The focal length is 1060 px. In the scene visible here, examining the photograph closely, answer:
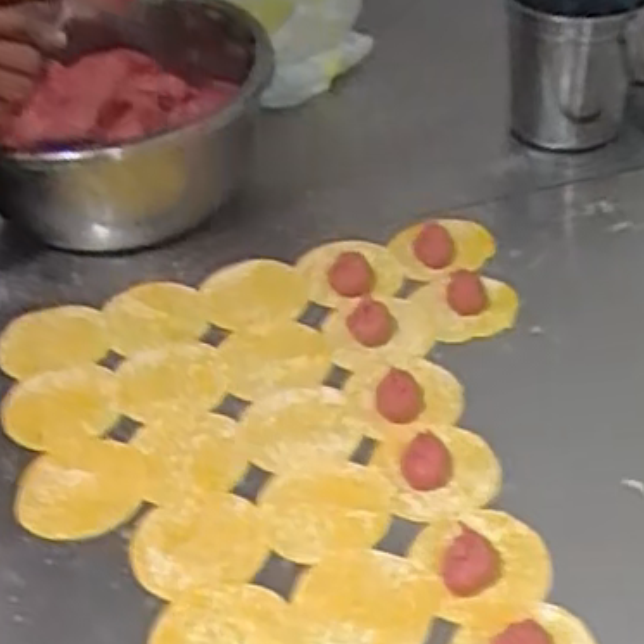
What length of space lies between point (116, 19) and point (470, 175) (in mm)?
369

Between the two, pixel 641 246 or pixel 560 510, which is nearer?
pixel 560 510

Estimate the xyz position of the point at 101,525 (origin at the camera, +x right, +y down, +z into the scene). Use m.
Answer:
(-0.143, 0.132, 0.687)

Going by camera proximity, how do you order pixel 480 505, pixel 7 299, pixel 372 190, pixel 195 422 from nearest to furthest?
pixel 480 505 → pixel 195 422 → pixel 7 299 → pixel 372 190

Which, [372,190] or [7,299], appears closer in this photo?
[7,299]

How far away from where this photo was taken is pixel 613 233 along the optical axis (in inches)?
33.39

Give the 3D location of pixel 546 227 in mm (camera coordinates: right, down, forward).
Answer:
(192, -81, 904)

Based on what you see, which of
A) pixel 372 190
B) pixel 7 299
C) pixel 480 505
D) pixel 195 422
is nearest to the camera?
pixel 480 505

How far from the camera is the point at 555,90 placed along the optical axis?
1015 mm

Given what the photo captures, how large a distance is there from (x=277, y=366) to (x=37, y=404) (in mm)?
174

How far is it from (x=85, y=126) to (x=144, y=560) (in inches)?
17.30

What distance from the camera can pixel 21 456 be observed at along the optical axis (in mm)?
743

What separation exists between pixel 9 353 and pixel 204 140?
22.3cm

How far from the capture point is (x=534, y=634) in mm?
580

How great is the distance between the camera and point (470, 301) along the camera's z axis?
0.837m

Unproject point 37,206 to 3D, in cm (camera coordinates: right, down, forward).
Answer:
(-23.4, -9.4, 90.2)

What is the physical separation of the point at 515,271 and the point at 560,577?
0.274 m

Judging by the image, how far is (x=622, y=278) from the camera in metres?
0.777

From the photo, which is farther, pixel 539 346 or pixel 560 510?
pixel 539 346

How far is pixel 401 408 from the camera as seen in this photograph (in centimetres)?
73.5

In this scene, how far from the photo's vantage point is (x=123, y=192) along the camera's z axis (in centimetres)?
88.8

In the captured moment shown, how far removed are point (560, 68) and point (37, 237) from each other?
0.486 m

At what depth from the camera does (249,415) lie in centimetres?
75.5
